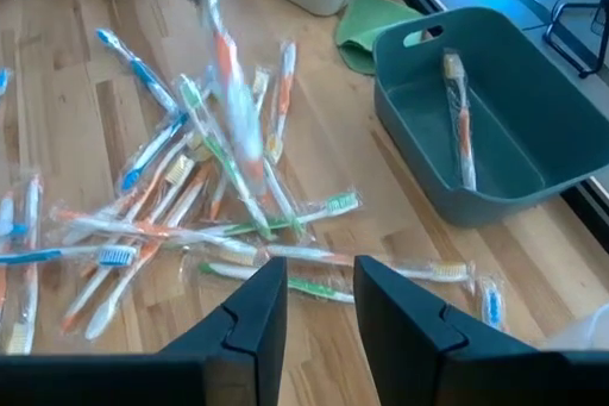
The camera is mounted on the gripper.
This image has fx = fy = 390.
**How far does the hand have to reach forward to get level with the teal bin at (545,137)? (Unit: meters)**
0.265 m

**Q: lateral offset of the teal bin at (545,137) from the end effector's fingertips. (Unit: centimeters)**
Right: 23.1 cm

